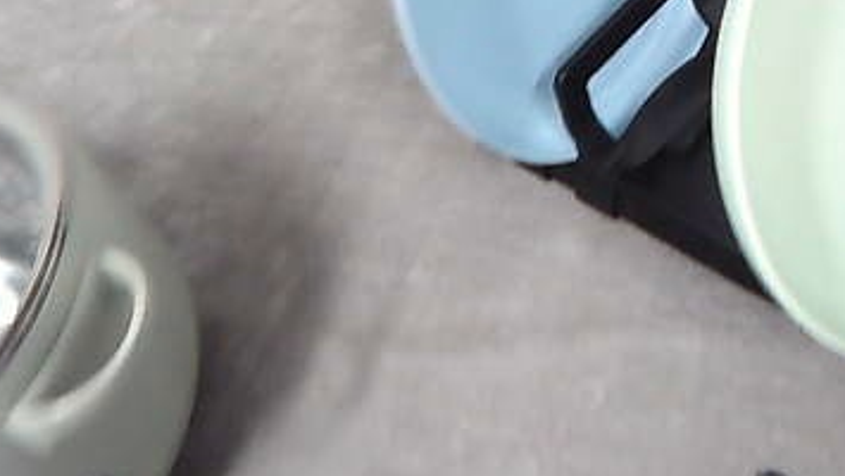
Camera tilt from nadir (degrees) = 40
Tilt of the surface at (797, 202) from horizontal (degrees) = 66
